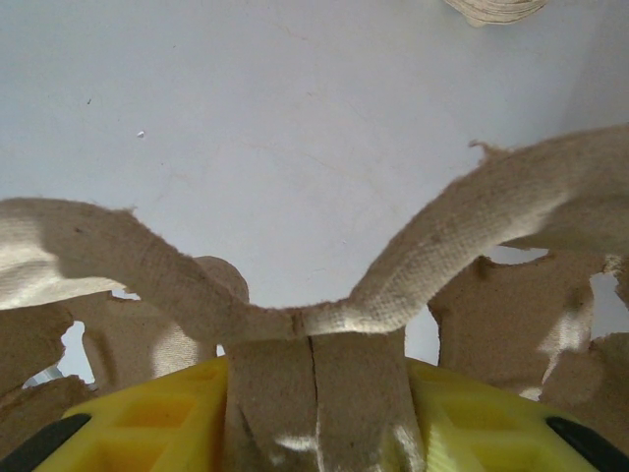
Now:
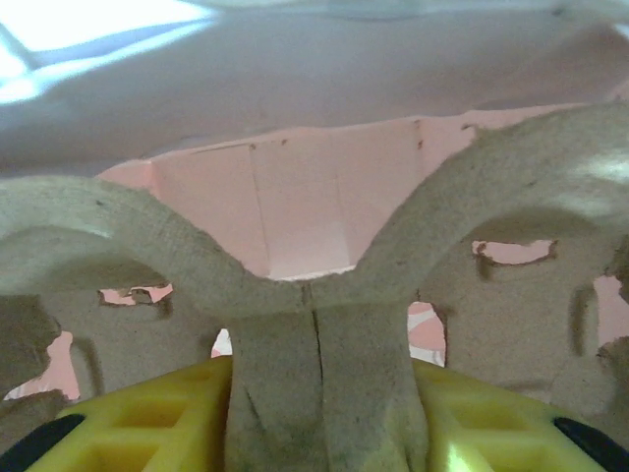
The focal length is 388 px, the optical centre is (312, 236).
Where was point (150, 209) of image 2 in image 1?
moved
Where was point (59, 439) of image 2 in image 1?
on the gripper
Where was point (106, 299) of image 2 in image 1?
moved
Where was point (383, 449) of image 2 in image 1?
moved
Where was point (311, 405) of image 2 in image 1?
moved
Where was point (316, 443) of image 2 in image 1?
moved
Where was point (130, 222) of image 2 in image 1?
moved
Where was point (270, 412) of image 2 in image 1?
moved
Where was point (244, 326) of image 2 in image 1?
moved
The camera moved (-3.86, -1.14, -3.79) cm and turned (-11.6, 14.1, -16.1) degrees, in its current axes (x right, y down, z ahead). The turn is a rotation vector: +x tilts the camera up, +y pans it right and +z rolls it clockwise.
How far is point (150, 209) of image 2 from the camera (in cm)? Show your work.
Same point in image 1: it moved, so can't triangulate
Depth ≈ 6.7 cm
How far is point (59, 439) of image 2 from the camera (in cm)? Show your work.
Same point in image 1: it moves with the camera, so can't triangulate
Depth ≈ 5.8 cm
